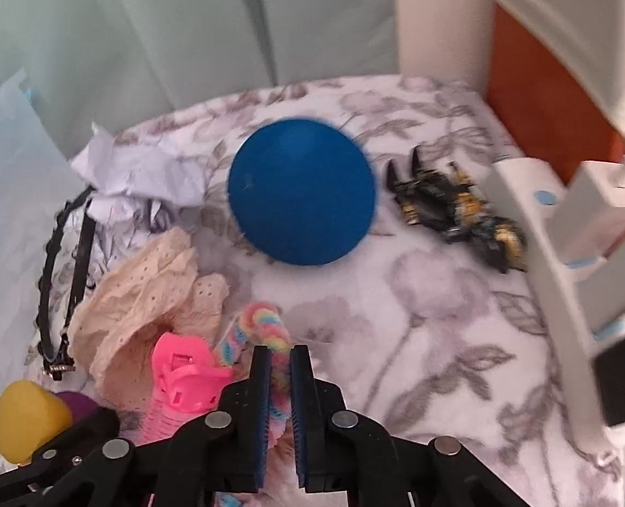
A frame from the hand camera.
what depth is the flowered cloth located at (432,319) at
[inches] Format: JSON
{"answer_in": 6.7}
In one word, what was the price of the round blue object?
Unknown
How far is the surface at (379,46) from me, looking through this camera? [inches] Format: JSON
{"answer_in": 11.3}
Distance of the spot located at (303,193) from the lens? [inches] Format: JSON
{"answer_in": 5.8}
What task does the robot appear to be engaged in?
The gripper appears to be picking up or sorting small items scattered on a fabric-covered surface.
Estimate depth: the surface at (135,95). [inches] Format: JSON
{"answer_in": 12.0}
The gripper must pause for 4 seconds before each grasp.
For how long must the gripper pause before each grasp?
The gripper must pause for 4 seconds before each grasp.
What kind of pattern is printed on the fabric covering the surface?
Floral
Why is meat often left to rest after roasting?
Resting allows the juices to redistribute so that the meat stays moist when it is carved.
